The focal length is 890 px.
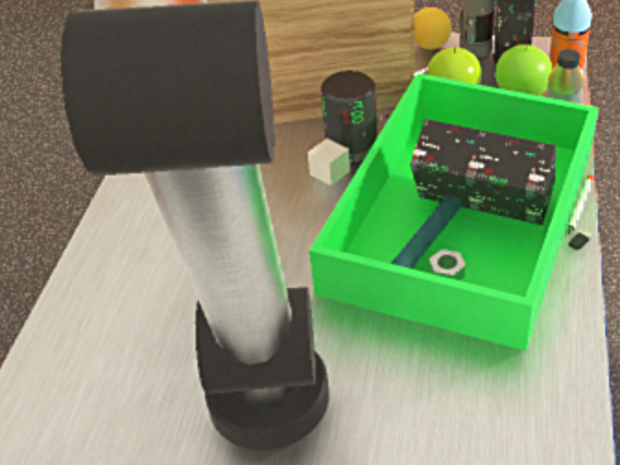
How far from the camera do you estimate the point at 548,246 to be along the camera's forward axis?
0.991 meters

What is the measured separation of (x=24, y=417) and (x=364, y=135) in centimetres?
54.9

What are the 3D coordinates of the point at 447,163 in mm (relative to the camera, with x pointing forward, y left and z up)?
(1082, -169, 85)

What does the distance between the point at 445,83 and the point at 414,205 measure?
19.7 cm

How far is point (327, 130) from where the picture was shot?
122.2 centimetres

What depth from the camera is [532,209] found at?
108.6 centimetres

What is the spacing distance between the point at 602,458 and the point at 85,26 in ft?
2.135

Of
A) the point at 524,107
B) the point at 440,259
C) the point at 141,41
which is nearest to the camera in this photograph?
the point at 141,41

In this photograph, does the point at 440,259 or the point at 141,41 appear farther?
the point at 440,259

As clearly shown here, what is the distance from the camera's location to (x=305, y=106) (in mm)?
1312

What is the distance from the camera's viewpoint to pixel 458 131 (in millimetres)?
1096

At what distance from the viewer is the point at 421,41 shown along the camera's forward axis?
1411 millimetres

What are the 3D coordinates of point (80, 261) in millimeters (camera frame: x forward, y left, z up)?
(1147, 284, -35)

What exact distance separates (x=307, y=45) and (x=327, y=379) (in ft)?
1.688

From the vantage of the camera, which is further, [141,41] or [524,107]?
[524,107]

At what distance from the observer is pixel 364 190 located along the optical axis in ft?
3.694

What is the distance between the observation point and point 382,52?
4.158 ft
